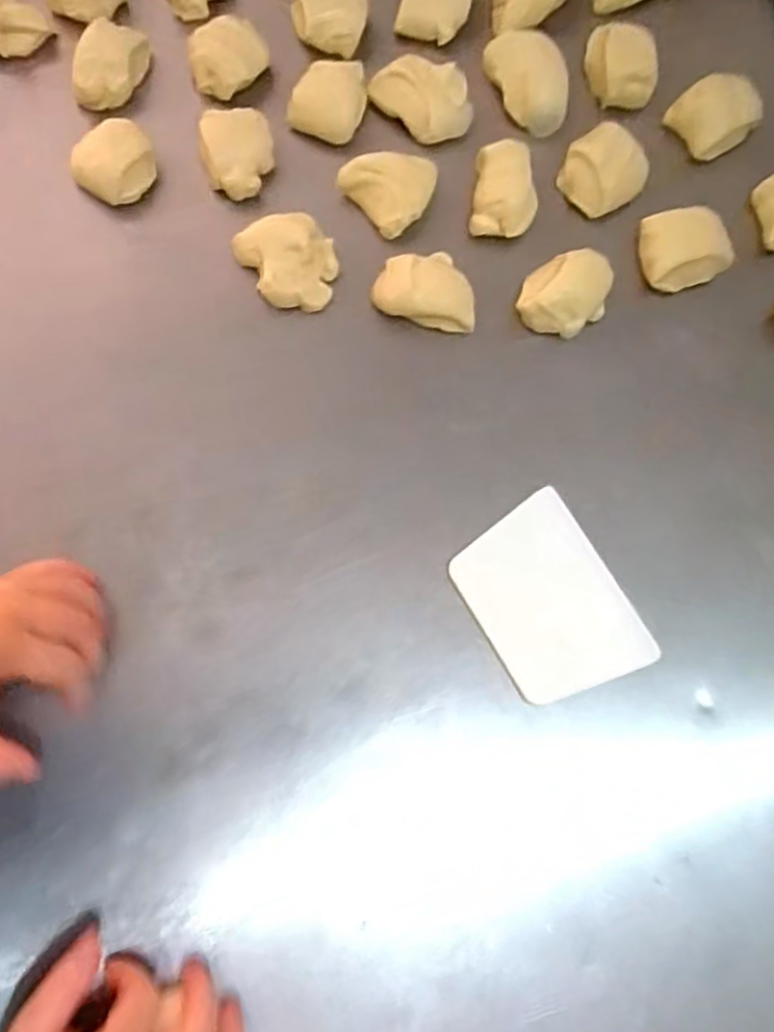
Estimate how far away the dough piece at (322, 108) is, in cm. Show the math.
Endpoints: (330, 60), (331, 145)
Real size ≈ 6.7 cm
Size in the image = √((331 - 330)² + (145 - 60)²) = 85 px
Focal length ≈ 730 px
Depth = focal length × real size / size in the image = 730 × 6.7 / 85 = 57.5 cm
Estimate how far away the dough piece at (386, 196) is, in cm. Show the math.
Endpoints: (357, 156), (418, 221)
Real size ≈ 6.8 cm
Size in the image = √((418 - 357)² + (221 - 156)²) = 89 px
Depth = focal length × real size / size in the image = 730 × 6.8 / 89 = 55.8 cm
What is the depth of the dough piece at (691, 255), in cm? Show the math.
Endpoints: (637, 250), (734, 250)
Real size ≈ 7.3 cm
Size in the image = 734 - 637 = 97 px
Depth = focal length × real size / size in the image = 730 × 7.3 / 97 = 54.9 cm
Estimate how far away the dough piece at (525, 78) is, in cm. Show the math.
Endpoints: (533, 30), (533, 136)
Real size ≈ 8.4 cm
Size in the image = 136 - 30 = 106 px
Depth = focal length × real size / size in the image = 730 × 8.4 / 106 = 57.8 cm
